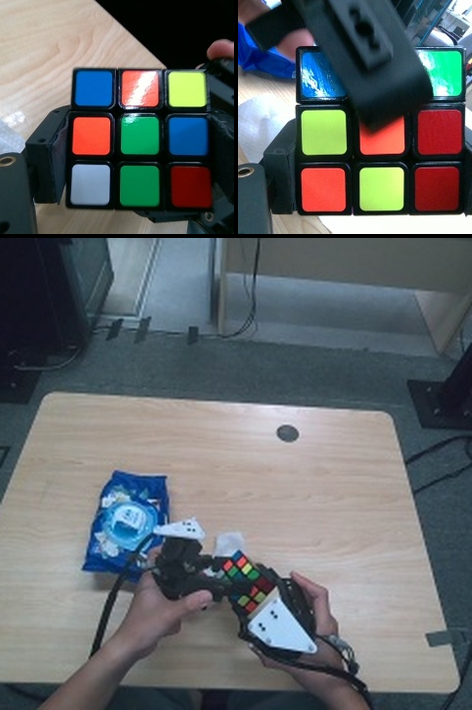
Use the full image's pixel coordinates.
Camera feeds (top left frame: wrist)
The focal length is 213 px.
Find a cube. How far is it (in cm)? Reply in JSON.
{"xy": [139, 139], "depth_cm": 8.6}
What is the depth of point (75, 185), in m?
0.083
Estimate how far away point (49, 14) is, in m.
0.309
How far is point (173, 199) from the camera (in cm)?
9.4
